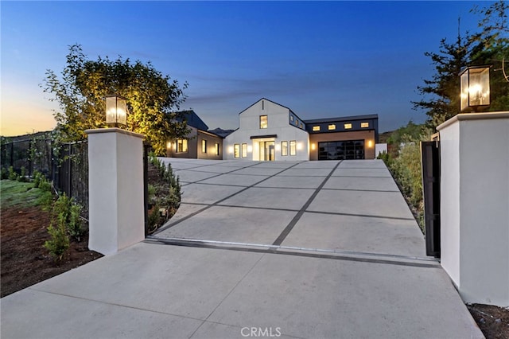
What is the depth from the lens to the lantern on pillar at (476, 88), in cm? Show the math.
Edge pixels: (474, 66), (474, 108)
True span across the line of sight ≈ 35.7 cm
Apparent span = 108 - 66 = 42 px
Focal length ≈ 240 px
Depth = focal length · true span / apparent span = 240 · 35.7 / 42 = 204.0 cm
